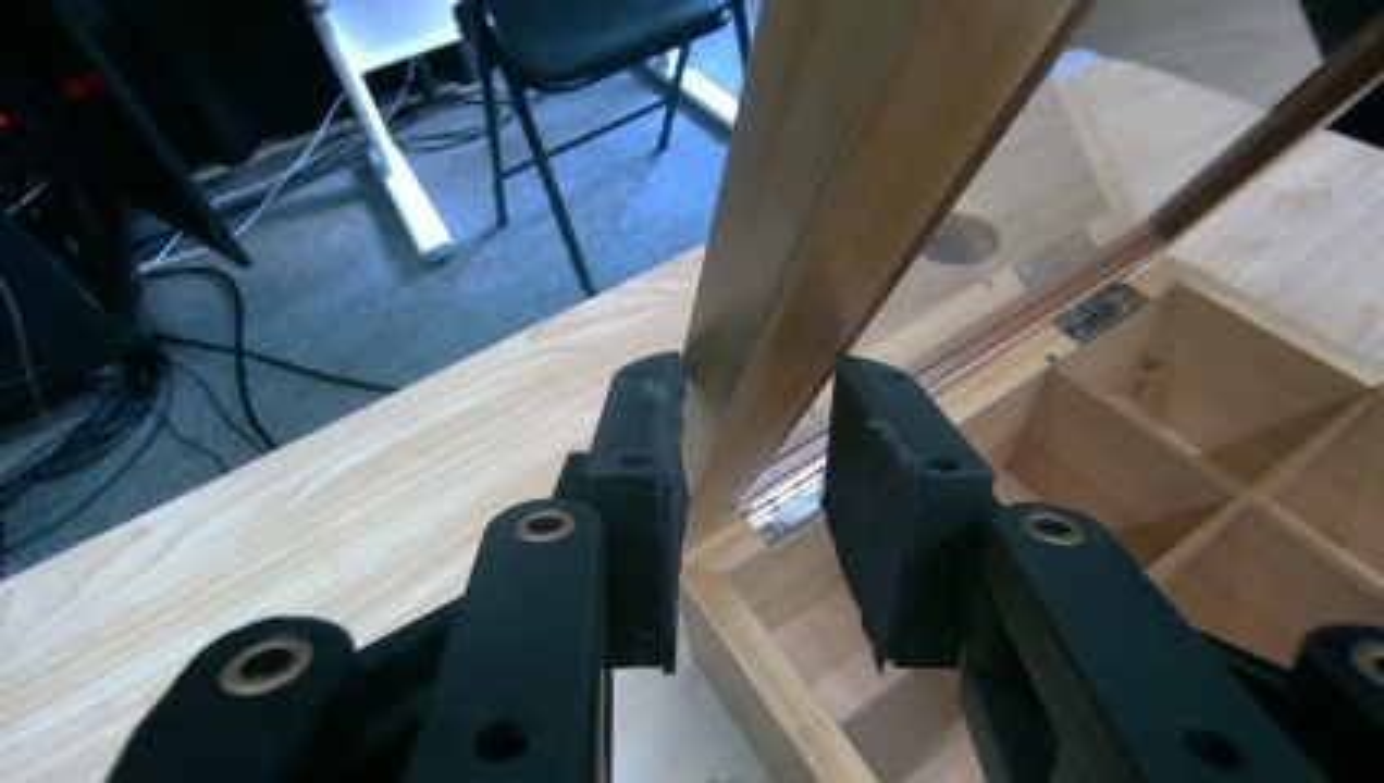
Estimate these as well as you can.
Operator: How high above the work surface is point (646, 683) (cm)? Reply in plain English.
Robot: It's 0.0cm up.
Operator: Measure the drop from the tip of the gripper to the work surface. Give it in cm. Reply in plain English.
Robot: The drop is 17.0cm.
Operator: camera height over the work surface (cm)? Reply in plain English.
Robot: The camera is at 26.2cm.
